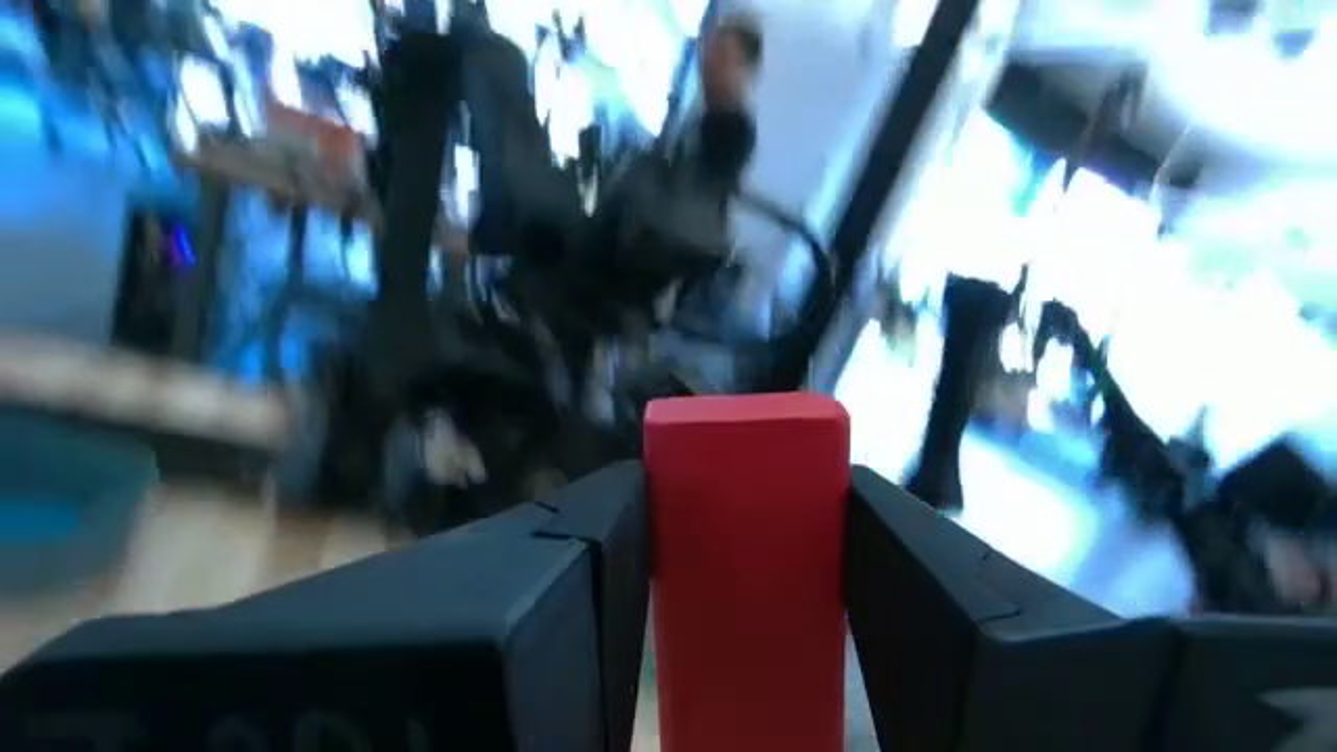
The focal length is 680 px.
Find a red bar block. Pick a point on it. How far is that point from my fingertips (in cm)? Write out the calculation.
Where the fingertips would meet: at (738, 501), depth: about 11.0 cm
Red bar block: at (744, 452), depth: about 9.5 cm
Ahead = object depth - fingertip depth = 9.5 - 11.0 = -1.5 cm
Right of the fingertips: about 0.0 cm
Down from the fingertips: about -0.9 cm
Straight-line distance = sqrt(ahead^2 + right^2 + down^2) = sqrt((-1.5)^2 + 0.0^2 + (-0.9)^2) = 1.7 cm
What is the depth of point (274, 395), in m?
0.666
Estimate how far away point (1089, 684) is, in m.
0.047
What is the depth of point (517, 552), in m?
0.066
